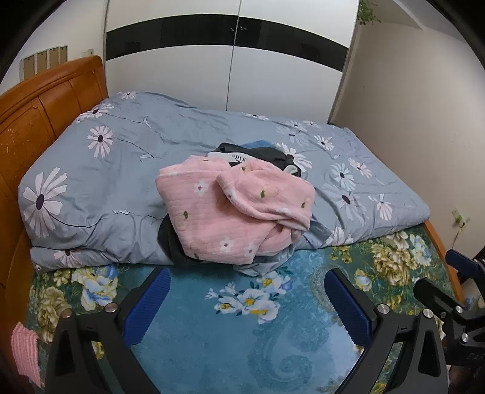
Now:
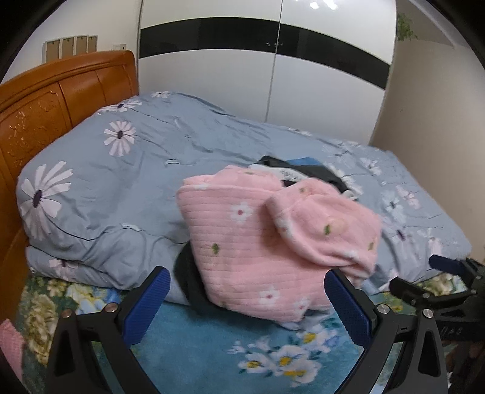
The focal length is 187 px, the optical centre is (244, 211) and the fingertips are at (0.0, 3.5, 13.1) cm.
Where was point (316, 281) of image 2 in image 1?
[258, 232]
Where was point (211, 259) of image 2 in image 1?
[184, 223]
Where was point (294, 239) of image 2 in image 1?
[238, 202]
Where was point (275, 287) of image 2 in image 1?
[230, 237]
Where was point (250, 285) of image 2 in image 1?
[212, 237]
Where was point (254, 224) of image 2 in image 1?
[210, 195]
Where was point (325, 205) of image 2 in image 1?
[262, 177]
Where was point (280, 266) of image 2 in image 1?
[232, 222]
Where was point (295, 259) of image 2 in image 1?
[242, 217]
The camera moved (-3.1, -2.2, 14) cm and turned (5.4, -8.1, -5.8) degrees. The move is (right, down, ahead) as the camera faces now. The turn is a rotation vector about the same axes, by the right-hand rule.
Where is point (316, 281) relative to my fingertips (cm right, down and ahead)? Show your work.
Same point in image 1: (258, 232)
Lens distortion: too large to triangulate
Depth ~ 27.7 cm
Right of the camera ~ 11.9 cm
Down from the camera ~ 11.7 cm
Offset = (right, down, depth) - fingertips = (11.9, 11.7, 27.7) - (0.0, 3.5, 13.1) = (11.9, 8.2, 14.6) cm
Is that point where the fingertips would close? no
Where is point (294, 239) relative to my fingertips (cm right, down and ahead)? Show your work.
Same point in image 1: (238, 202)
Lens distortion: too large to triangulate
Depth ~ 27.6 cm
Right of the camera ~ 7.7 cm
Down from the camera ~ 4.4 cm
Offset = (right, down, depth) - fingertips = (7.7, 4.4, 27.6) - (0.0, 3.5, 13.1) = (7.7, 0.9, 14.5) cm
Is that point where the fingertips would close? no
